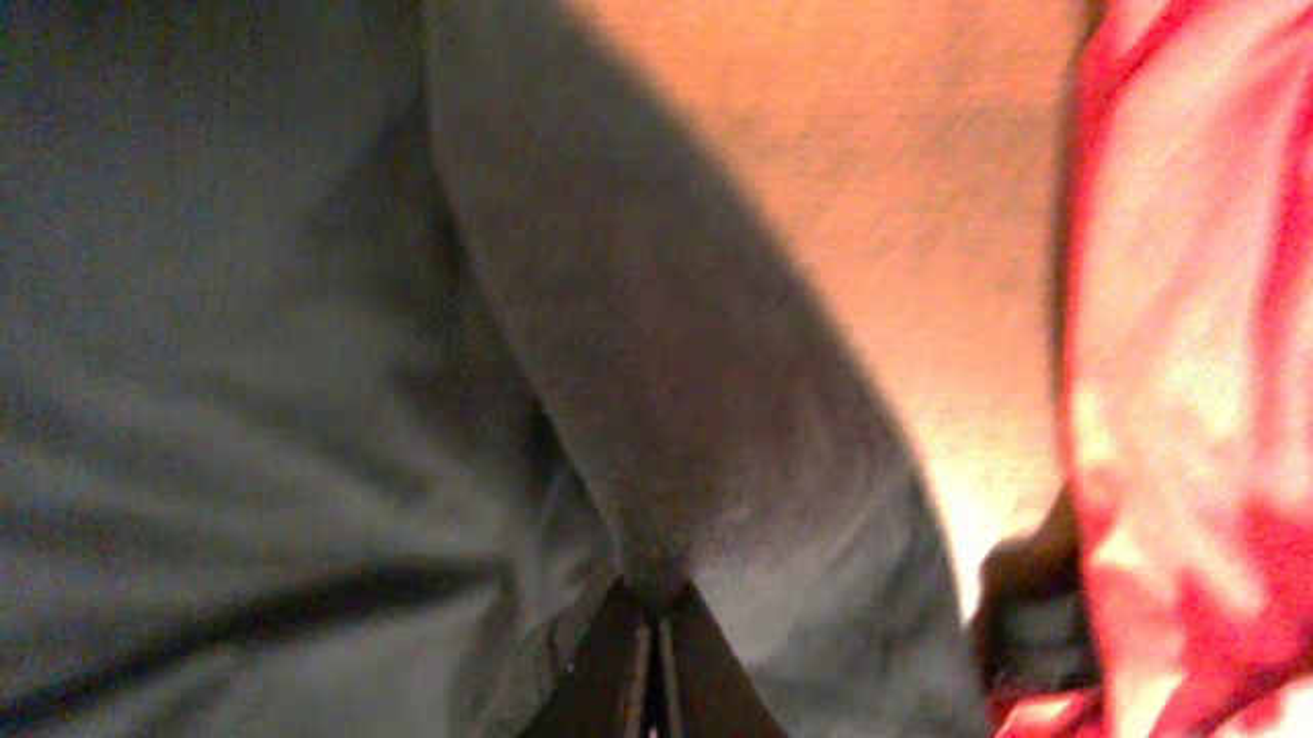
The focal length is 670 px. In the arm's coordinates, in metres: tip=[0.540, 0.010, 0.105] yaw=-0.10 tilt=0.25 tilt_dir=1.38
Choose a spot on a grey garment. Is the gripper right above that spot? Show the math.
Grey garment: at (308, 540)
Spot straight below the gripper: (644, 425)
Error right in the image ≈ -0.098 m
Error up in the image ≈ -0.034 m
Image right, in the arm's axes = (cos(yaw), sin(yaw)) = (cos(-0.10), sin(-0.10)) = (0.995, -0.100)
Image up, in the arm's axes = (-sin(yaw), cos(yaw)) = (0.100, 0.995)
Move = error right × image right + error up × image up = -0.098 × (0.995, -0.100) + (-0.034) × (0.100, 0.995) = (-0.101, -0.024) m
New position = tip + move = (0.540, 0.010) + (-0.101, -0.024) = (0.439, -0.014) m
Distance to move = √((-0.101)² + (-0.024)²) = 0.104 m
Lined up (within 0.02 m)? 0.104 ≥ 0.02, so no
